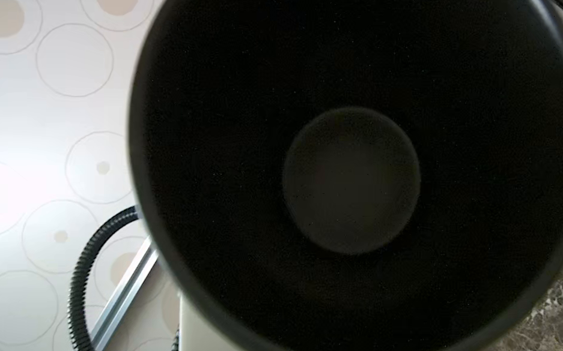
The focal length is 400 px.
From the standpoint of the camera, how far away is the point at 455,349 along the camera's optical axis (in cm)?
6.4

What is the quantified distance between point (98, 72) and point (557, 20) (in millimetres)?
712

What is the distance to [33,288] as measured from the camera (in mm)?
724

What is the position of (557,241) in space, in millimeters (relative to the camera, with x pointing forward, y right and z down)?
(63, 48, 11)

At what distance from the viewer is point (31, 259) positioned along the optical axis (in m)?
0.719

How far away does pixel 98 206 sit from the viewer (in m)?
0.710

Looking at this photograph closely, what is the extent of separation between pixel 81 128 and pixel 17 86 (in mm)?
104

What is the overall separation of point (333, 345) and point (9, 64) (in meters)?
0.752

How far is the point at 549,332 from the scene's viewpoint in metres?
0.394

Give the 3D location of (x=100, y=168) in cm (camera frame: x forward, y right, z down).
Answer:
(70.3, -26.7, -1.6)

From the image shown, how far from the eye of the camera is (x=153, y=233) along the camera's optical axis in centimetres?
7.5

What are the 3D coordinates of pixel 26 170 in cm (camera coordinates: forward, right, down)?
(70.4, -36.5, -1.6)

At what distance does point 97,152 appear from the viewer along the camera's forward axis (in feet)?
2.298

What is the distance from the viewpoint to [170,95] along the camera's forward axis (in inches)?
3.40

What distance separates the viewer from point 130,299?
0.704 metres
